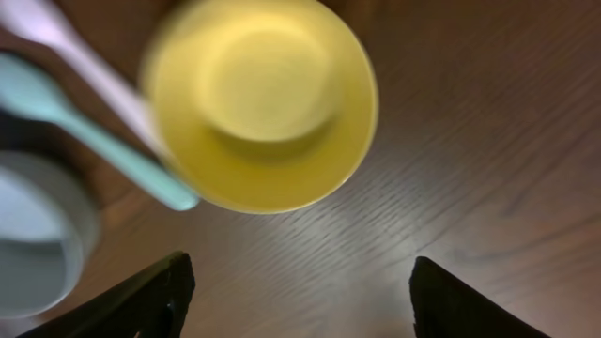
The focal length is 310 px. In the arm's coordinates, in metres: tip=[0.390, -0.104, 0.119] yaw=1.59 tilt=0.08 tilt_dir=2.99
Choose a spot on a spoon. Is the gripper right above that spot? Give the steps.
Spoon: pixel (32, 97)
Where the gripper would land: (296, 160)
Offset right in the picture ≈ -0.173 m
Offset up in the picture ≈ 0.041 m
Picture right, in the arm's axes = (cos(yaw), sin(yaw)) = (cos(1.59), sin(1.59)) = (-0.019, 1.000)
Picture up, in the arm's axes = (-sin(yaw), cos(yaw)) = (-1.000, -0.019)
Move = offset right × picture right + offset up × picture up = -0.173 × (-0.019, 1.000) + 0.041 × (-1.000, -0.019) = (-0.038, -0.174) m
New position = tip + move = (0.390, -0.104) + (-0.038, -0.174) = (0.352, -0.278) m
Distance to move = √((-0.038)² + (-0.174)²) = 0.178 m
Lined up (within 0.02 m)? 0.178 ≥ 0.02, so no
